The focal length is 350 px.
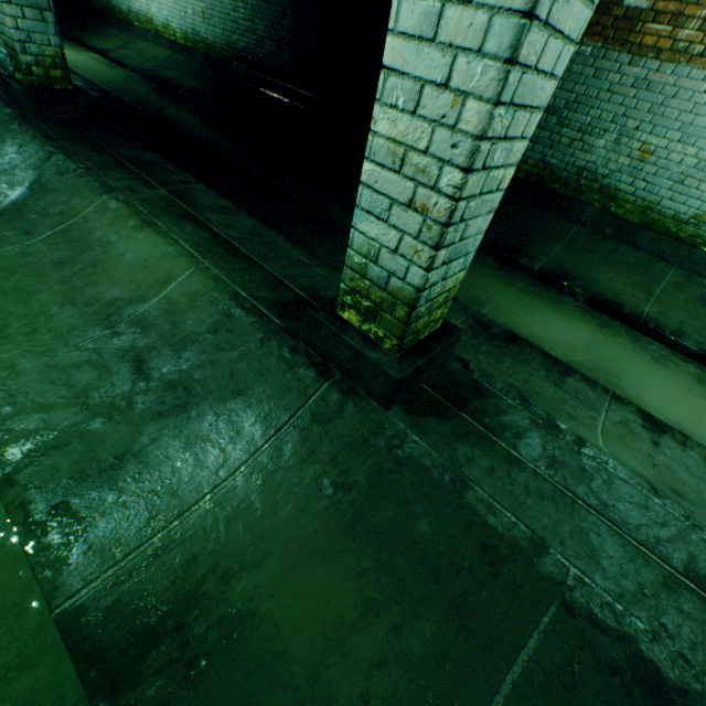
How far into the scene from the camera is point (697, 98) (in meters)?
3.95

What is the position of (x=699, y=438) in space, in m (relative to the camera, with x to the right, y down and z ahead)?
(2.77, 0.68, 2.82)

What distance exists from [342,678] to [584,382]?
265cm

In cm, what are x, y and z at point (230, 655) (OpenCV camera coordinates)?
(-42, 104, 122)

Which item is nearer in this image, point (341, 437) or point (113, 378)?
point (341, 437)

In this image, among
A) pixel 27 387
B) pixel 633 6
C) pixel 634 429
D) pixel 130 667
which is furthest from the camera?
pixel 633 6

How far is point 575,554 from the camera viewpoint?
138 cm

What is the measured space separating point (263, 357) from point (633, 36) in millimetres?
5662

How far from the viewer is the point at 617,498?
1626mm

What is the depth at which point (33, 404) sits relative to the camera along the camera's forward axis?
1.75 meters

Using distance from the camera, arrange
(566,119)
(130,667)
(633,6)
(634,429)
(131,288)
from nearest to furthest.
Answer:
(130,667) → (131,288) → (634,429) → (633,6) → (566,119)

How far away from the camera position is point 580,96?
15.1 ft

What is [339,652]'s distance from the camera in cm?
125

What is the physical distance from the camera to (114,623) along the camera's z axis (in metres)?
1.23

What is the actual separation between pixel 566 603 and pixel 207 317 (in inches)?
84.4

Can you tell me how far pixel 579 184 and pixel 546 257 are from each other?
129 cm

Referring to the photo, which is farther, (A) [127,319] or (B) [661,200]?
(B) [661,200]

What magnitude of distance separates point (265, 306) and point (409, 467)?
1262 millimetres

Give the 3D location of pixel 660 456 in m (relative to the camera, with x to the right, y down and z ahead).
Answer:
(2.03, 0.68, 2.33)

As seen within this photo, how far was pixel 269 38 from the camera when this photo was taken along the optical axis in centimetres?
747

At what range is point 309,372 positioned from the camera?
1.83 m

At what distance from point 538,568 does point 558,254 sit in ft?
15.0

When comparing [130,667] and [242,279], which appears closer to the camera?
[130,667]
